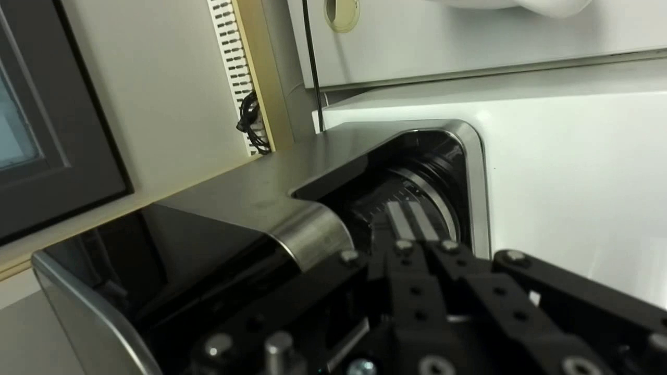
What's the straight distance from the coffeemaker @ (245,192) over to the spot at pixel (72,55)? Report lengths in inches. Round it. Write numbers in words.
Fourteen inches
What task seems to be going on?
Reaching the gripper into the machine's recess
Is the spot at pixel (133,41) further away from the camera than the coffeemaker @ (245,192)? Write 1 for yes and 0 for no.
1
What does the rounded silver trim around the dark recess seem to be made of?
It seems to be made of brushed metal, or something finished to look like it.
Roughly how much farther back than the spot at pixel (313,157) is the spot at pixel (298,36)? Report lengths in inches. Round it. Write numbers in words.
Thirteen inches
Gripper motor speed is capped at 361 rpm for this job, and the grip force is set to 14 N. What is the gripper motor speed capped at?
361 rpm
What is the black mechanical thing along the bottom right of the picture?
The robot's gripper
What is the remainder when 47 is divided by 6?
5
How far does the spot at pixel (521,249) lie from the point of view of this shot? Report lengths in inches. Round it. Write numbers in words.
Seventeen inches
